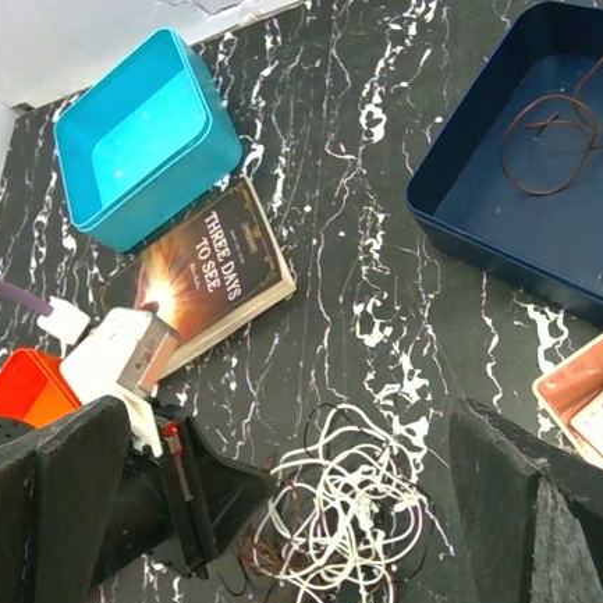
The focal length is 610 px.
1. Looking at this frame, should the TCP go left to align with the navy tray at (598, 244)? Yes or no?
no
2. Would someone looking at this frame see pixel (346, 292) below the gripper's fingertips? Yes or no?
no
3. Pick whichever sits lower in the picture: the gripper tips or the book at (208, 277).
the gripper tips
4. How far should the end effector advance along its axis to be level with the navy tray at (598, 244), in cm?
23 centimetres
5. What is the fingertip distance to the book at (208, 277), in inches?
17 inches
